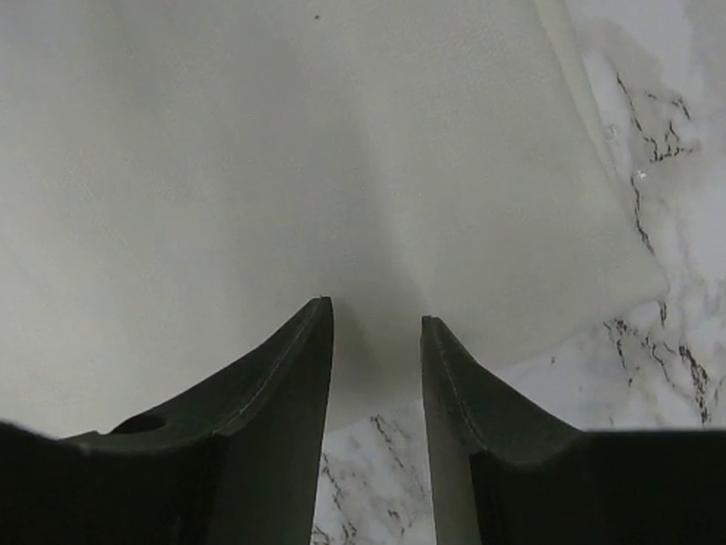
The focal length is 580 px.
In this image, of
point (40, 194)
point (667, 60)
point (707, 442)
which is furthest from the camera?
point (40, 194)

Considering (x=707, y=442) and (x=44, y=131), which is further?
(x=44, y=131)

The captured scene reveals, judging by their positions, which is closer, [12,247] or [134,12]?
[134,12]

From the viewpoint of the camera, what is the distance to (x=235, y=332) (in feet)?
0.58

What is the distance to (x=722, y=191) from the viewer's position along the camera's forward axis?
0.516 feet

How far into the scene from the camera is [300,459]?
12.2cm

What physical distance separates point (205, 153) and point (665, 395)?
159 millimetres

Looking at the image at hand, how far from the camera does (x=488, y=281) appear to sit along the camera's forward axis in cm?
16.8

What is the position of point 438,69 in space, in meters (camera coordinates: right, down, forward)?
(0.020, -0.053, 0.149)

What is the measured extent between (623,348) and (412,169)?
87mm

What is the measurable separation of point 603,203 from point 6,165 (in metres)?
0.17

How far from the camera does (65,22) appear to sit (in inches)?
5.92

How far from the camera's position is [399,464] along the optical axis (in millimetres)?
193

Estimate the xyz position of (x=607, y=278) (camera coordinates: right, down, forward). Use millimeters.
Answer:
(73, 2, 167)

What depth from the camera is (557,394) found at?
181 mm

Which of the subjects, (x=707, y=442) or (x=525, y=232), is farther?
(x=525, y=232)

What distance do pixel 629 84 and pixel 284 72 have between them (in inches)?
3.63

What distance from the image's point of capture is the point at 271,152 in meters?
0.16

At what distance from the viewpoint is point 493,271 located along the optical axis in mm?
166

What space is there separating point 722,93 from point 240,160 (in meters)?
0.13

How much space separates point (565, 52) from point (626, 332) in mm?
86

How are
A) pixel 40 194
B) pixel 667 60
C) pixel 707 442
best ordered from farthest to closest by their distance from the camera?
pixel 40 194 → pixel 667 60 → pixel 707 442

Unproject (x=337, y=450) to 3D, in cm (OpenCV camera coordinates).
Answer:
(-0.8, 5.8, 19.2)
